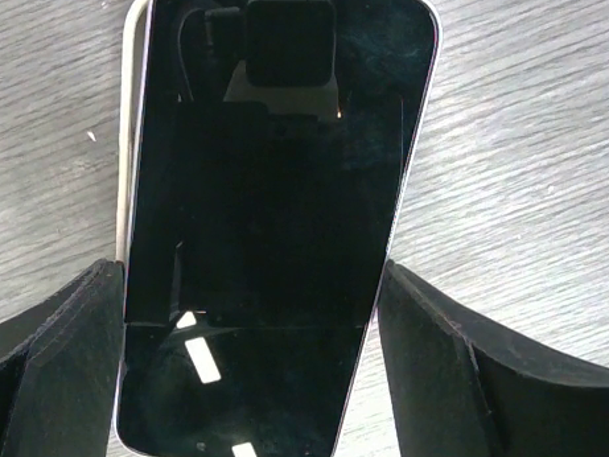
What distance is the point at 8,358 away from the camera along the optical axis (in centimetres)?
7.6

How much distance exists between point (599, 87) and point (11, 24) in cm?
17.1

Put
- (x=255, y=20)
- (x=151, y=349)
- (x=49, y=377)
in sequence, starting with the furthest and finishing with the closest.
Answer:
(x=151, y=349), (x=255, y=20), (x=49, y=377)

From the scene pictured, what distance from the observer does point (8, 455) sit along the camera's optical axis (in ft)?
0.240

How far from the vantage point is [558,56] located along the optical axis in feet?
0.513

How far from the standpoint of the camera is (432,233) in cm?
17.2

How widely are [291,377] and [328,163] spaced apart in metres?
0.065

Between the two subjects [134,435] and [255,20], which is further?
[134,435]

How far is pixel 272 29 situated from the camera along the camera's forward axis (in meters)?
0.123

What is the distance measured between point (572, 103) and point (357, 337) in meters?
0.097

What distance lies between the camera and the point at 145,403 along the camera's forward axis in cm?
15.1

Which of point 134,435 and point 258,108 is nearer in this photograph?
point 258,108

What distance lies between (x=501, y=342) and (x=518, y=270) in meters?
0.097

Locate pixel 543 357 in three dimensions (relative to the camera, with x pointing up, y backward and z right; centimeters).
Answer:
(-2.0, -8.5, 3.8)

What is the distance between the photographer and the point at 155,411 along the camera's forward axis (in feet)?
0.500

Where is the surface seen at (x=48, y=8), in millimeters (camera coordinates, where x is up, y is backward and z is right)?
(59, -132, -69)

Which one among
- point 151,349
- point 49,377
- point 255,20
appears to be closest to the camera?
point 49,377

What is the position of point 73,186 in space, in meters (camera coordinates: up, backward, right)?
(0.012, -0.150, -0.069)

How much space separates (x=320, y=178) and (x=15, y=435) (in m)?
0.091

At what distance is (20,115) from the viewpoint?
14.0cm

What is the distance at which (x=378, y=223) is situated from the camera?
14.5 centimetres

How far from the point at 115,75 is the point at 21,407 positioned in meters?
0.095

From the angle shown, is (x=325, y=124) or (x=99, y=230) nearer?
(x=325, y=124)
